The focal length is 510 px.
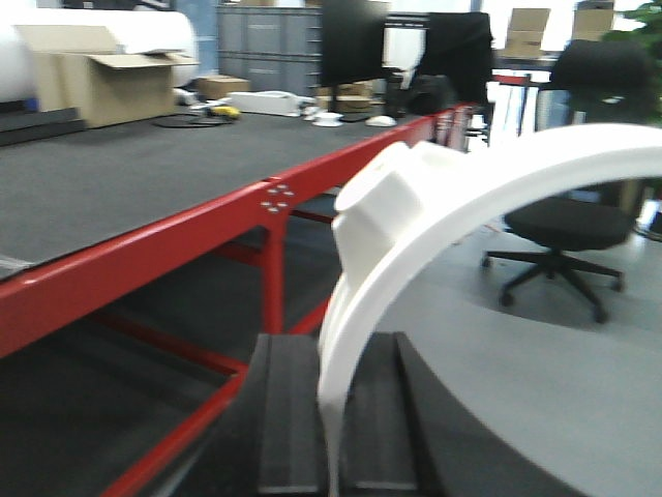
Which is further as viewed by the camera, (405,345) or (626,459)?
(626,459)

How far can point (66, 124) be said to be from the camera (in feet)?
4.711

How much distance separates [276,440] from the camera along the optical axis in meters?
0.080

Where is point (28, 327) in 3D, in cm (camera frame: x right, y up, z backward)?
(-44.6, -14.1, -76.9)

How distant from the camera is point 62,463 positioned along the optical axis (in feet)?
4.868

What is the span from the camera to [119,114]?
1.604 metres

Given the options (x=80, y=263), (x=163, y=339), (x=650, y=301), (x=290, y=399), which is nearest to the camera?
(x=290, y=399)

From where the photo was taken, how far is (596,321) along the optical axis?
240.4cm

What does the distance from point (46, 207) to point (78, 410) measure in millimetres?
998

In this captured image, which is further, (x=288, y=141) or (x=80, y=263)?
(x=288, y=141)

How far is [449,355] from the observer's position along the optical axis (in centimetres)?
212.0

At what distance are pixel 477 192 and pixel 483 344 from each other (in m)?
2.264

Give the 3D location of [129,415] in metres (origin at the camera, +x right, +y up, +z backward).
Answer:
(-0.646, -0.596, -1.683)

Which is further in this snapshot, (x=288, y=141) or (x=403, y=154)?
(x=288, y=141)

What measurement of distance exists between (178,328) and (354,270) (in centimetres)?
216.4

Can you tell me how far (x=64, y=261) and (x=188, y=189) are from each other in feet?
1.020

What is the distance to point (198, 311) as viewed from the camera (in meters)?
2.263

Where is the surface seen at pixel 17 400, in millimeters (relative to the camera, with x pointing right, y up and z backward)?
(-1037, -558, -1721)

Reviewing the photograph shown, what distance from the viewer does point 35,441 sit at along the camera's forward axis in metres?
1.565

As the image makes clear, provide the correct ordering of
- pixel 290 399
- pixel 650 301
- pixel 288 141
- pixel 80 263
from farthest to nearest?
1. pixel 650 301
2. pixel 288 141
3. pixel 80 263
4. pixel 290 399

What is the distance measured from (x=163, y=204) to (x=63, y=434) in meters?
1.027

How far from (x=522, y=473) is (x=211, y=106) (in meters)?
2.010

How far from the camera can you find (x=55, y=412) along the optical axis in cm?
168.1
